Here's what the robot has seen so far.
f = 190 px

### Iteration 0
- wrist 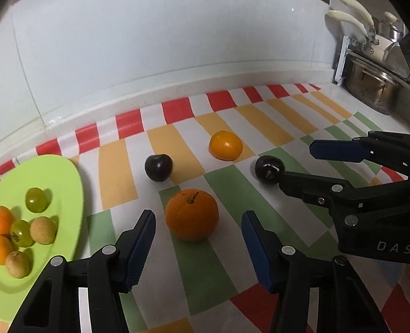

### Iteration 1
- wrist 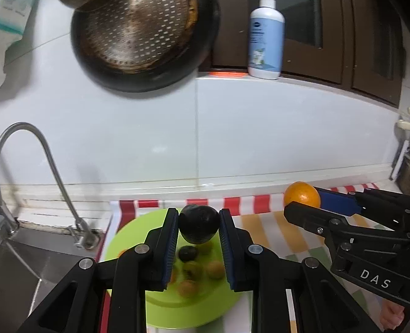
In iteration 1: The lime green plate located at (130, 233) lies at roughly 288 millimeters from the camera.
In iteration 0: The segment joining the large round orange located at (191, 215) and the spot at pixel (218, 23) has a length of 280 millimeters.
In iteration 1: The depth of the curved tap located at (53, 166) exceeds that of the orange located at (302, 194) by 64 millimeters.
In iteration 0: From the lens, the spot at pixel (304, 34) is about 310 millimeters away.
